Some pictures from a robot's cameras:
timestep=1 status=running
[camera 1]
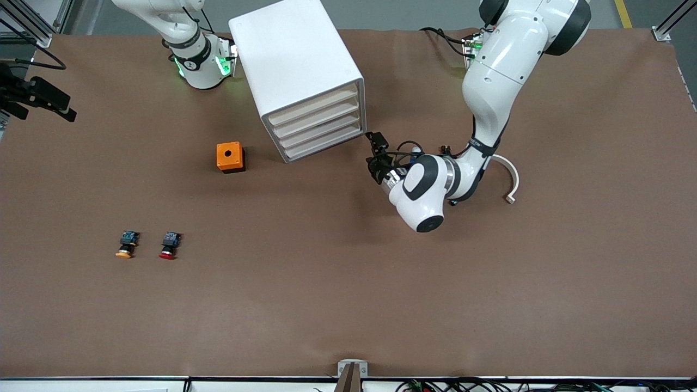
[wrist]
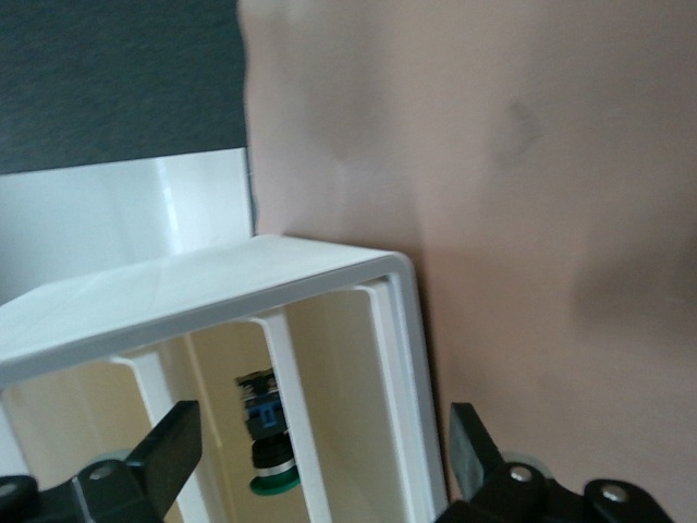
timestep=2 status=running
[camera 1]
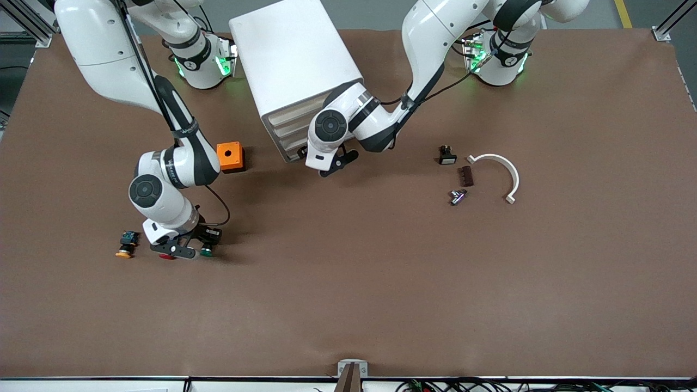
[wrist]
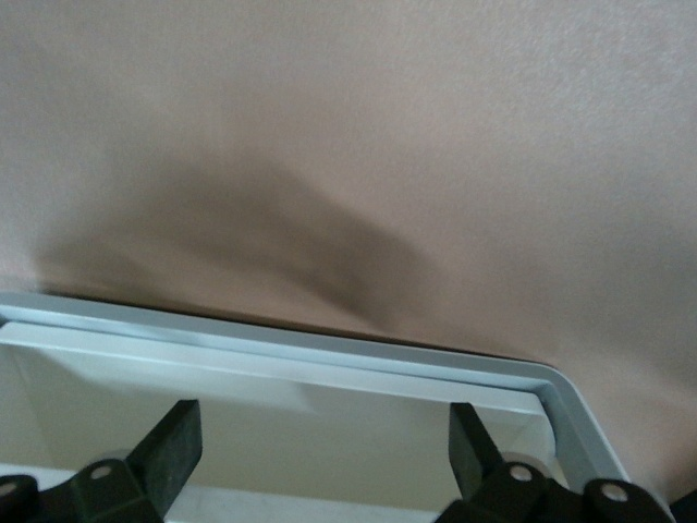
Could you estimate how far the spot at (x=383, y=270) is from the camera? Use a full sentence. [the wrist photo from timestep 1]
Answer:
From where the picture was taken, the spot at (x=383, y=270) is about 9.8in away.
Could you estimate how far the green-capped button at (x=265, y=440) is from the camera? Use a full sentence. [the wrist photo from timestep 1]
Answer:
The green-capped button at (x=265, y=440) has a depth from the camera of 11.2in.
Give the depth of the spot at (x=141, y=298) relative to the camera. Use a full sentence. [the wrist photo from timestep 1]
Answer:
The spot at (x=141, y=298) lies at roughly 10.5in from the camera.
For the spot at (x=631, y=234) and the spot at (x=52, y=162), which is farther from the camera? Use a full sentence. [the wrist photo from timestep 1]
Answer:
Comparing how far the spot at (x=631, y=234) and the spot at (x=52, y=162) are from the camera, the farther is the spot at (x=52, y=162).
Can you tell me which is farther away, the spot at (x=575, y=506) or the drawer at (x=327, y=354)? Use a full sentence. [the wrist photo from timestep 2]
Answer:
For the spot at (x=575, y=506) versus the drawer at (x=327, y=354), the deeper object is the drawer at (x=327, y=354).
